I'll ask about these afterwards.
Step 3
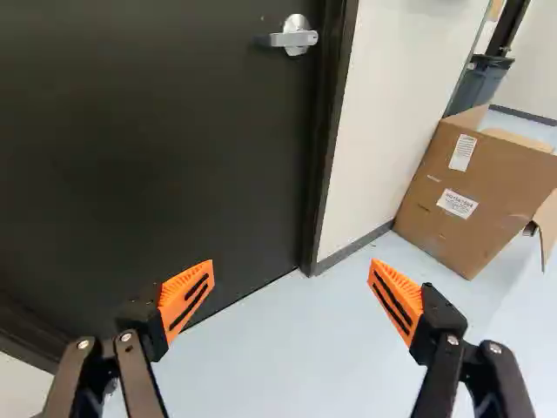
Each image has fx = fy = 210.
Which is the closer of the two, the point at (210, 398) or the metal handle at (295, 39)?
metal handle at (295, 39)

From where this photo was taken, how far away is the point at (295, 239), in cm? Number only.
100.2

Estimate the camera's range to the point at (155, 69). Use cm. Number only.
41.0

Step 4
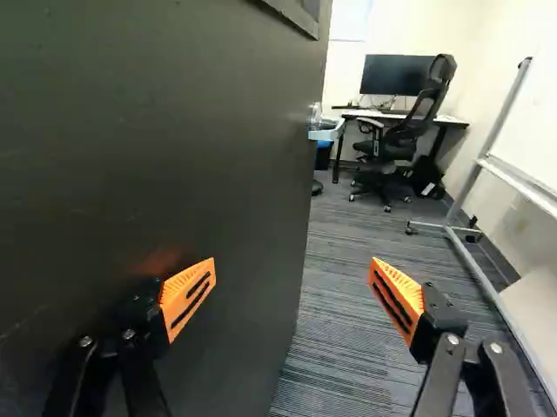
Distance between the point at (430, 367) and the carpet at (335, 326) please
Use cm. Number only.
113.6

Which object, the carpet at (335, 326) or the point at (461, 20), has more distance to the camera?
point at (461, 20)

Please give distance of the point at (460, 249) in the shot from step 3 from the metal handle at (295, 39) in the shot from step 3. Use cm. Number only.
123.7

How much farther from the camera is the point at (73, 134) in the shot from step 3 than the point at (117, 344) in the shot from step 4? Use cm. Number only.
29.8

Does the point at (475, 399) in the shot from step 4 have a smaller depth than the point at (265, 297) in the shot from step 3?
yes

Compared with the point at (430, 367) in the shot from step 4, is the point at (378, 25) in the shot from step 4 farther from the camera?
yes

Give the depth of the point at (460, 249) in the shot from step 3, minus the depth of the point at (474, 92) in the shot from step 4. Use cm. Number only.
-88.8

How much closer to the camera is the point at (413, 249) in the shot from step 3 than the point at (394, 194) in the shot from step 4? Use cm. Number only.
106.1

